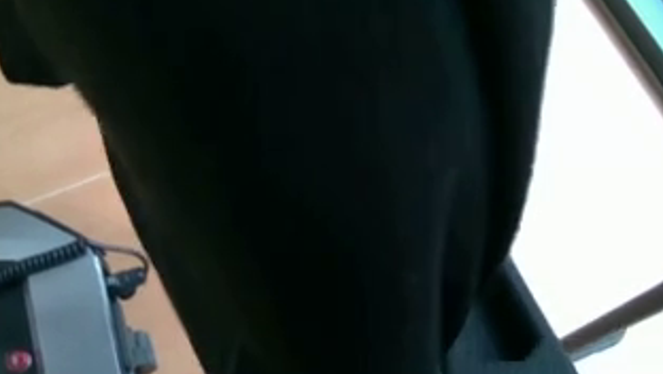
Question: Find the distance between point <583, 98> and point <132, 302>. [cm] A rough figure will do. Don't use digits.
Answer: Eighty-five centimetres

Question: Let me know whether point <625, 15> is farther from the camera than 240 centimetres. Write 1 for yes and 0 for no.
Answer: 0

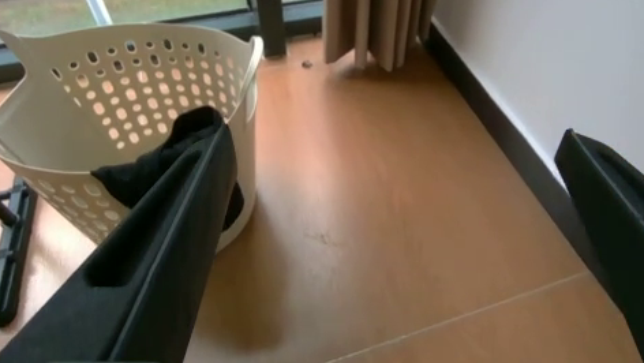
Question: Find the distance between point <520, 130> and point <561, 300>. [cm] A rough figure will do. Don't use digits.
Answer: Thirty-seven centimetres

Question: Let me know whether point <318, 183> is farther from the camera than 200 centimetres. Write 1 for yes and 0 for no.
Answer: 0

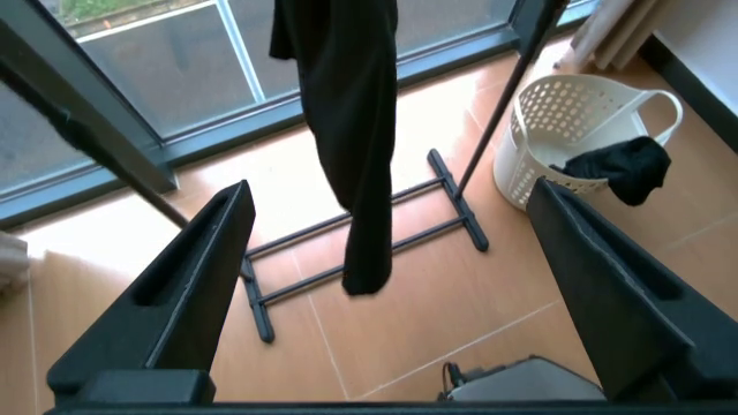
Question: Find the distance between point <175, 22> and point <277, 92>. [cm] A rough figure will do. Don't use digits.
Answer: Forty-two centimetres

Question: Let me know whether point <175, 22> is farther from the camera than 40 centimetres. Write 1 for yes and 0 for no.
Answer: 1

